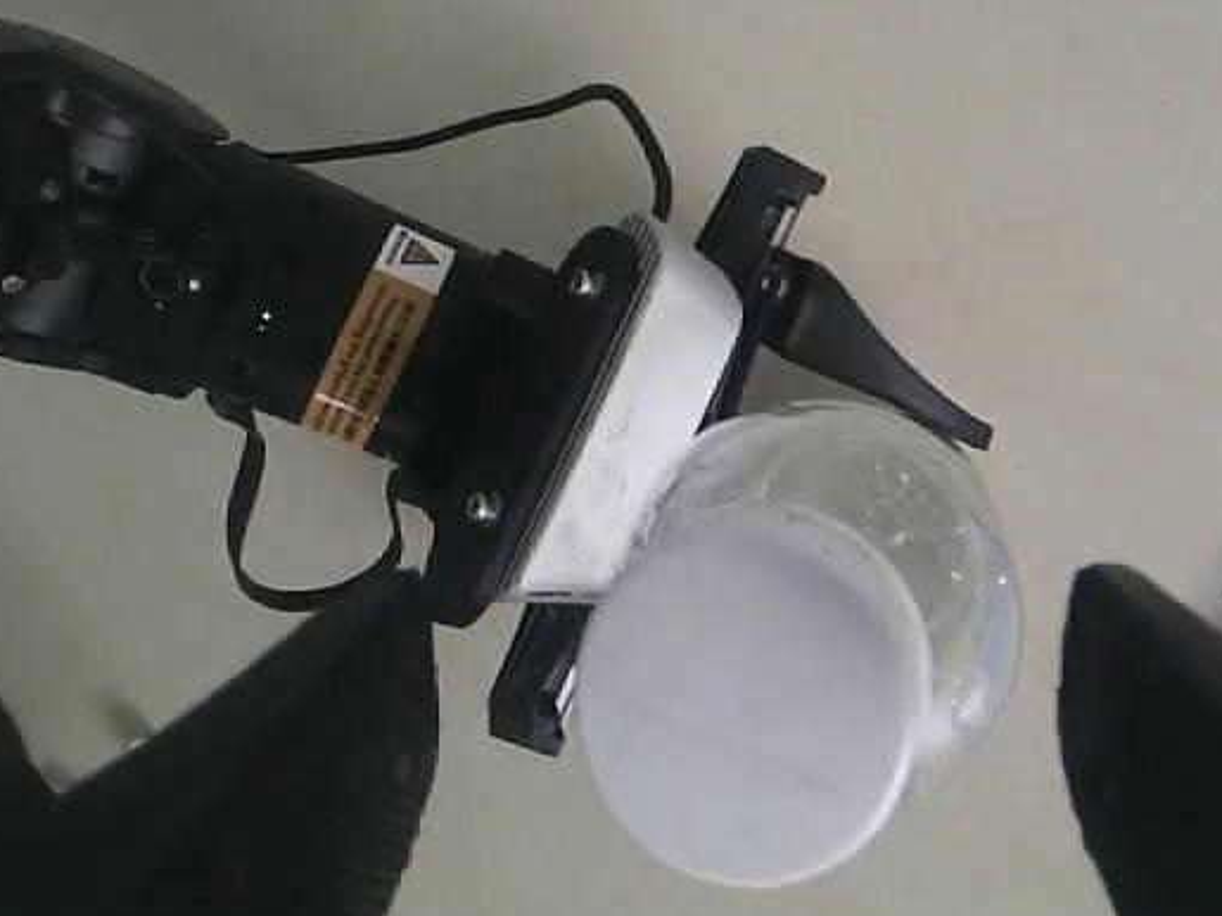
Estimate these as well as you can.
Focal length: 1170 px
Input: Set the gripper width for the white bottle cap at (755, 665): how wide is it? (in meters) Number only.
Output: 0.040
